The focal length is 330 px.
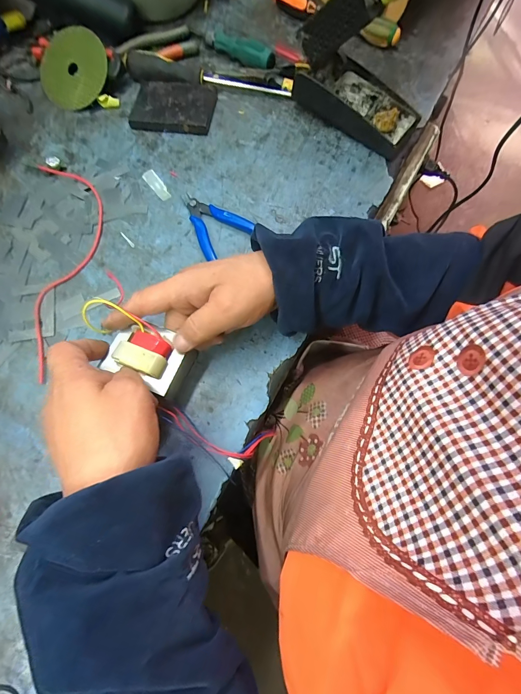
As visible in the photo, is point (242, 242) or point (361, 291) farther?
point (242, 242)

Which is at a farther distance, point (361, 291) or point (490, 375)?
point (361, 291)

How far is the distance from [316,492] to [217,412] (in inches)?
5.22

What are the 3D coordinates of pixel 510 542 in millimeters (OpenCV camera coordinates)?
(97, 76, 128)

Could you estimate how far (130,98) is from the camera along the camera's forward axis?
474 millimetres

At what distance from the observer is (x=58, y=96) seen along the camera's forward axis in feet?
1.517

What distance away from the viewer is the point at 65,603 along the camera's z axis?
0.567ft

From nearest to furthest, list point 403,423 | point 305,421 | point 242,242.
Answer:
1. point 403,423
2. point 305,421
3. point 242,242

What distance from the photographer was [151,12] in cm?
51.5

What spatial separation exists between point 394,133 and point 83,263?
433mm

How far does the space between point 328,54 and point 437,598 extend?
1.734 feet

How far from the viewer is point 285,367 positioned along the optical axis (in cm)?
34.5

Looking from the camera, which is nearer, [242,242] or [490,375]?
[490,375]

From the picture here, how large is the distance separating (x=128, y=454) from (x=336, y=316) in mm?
215

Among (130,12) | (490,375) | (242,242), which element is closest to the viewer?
(490,375)

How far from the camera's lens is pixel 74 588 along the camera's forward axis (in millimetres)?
174

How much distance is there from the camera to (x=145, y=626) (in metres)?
0.173

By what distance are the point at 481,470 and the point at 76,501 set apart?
202 millimetres

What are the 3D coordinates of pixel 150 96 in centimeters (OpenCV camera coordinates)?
(-15.1, -34.4, 45.5)

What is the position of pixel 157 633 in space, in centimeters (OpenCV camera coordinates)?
(-5.4, 15.2, 17.6)

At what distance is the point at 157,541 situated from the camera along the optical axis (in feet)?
0.616

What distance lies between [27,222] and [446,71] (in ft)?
2.059

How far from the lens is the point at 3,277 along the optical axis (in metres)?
0.374
